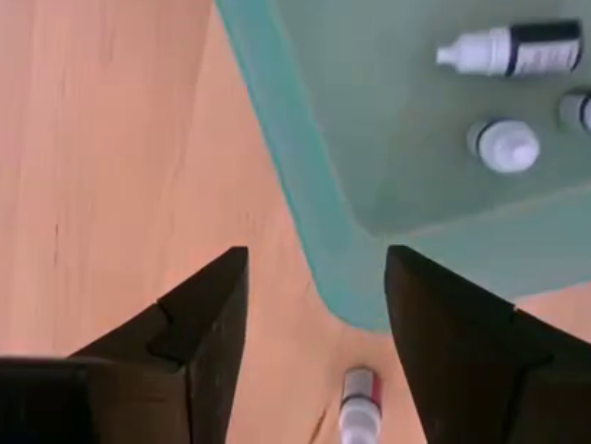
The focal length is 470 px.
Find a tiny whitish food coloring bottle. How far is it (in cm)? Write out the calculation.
Location: (505, 145)
Endpoints: (503, 120), (503, 172)
Span in the image = 172 - 120 = 52 px
Physical span: about 1.8 cm
Depth = focal length * physical span / span in the image = 470 * 1.8 / 52 = 16.3 cm
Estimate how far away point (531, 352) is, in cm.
6.0
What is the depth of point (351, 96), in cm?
20.2
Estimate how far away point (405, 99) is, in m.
0.198
